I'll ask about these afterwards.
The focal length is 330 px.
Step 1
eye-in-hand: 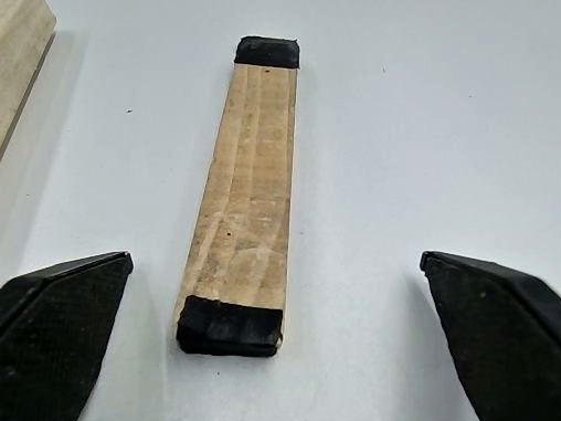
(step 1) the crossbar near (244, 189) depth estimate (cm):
10.8
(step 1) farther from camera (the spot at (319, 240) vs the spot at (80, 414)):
spot at (319, 240)
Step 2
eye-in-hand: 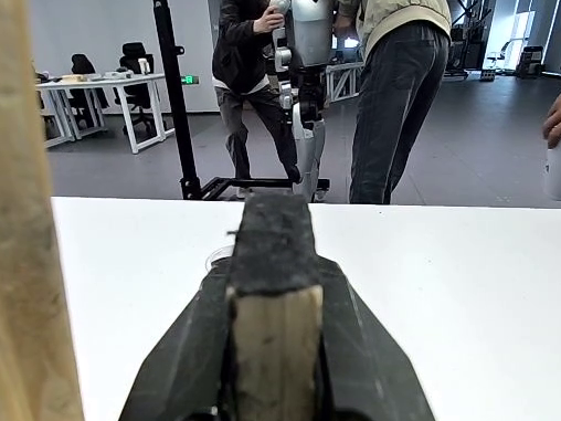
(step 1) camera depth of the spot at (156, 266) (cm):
10.3
